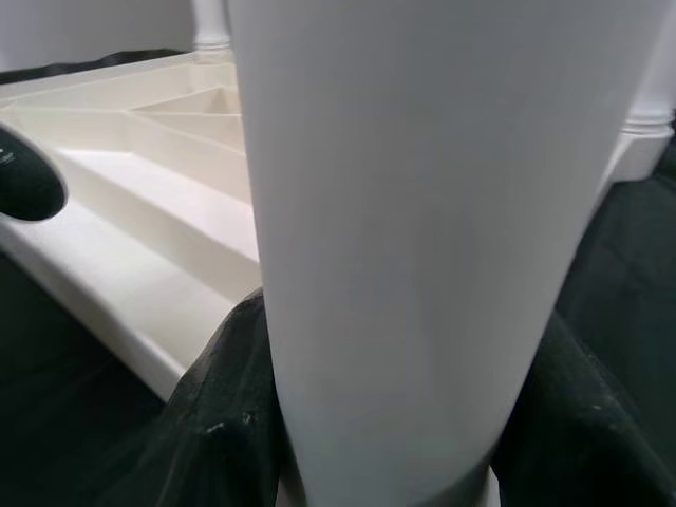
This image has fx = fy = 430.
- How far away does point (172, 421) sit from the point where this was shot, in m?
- 0.056 m
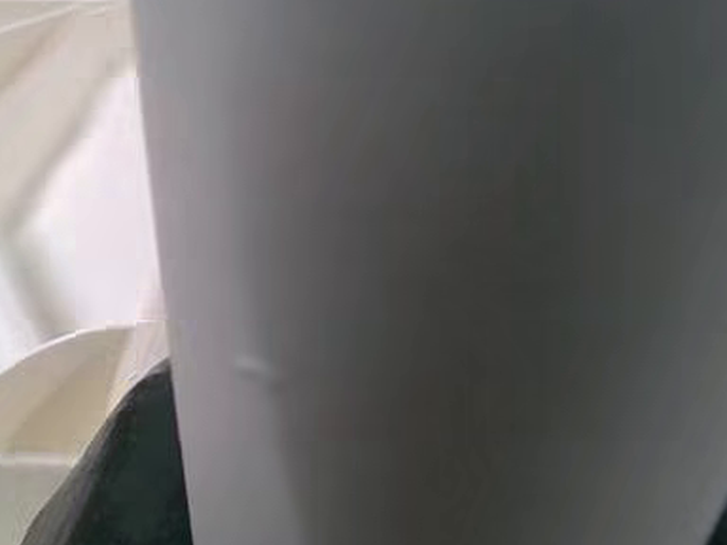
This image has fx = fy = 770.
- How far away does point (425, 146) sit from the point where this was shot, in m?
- 0.047 m
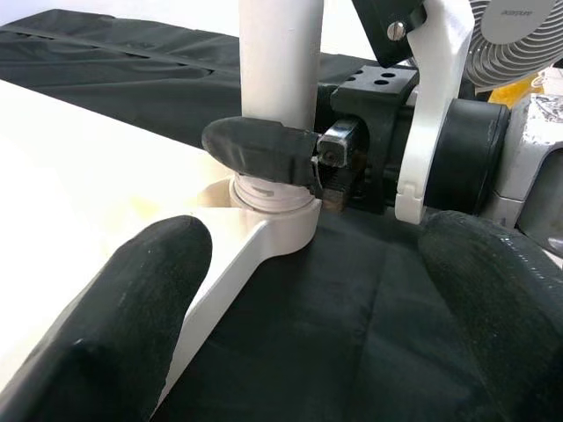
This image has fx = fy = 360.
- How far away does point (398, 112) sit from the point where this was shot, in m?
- 0.136 m
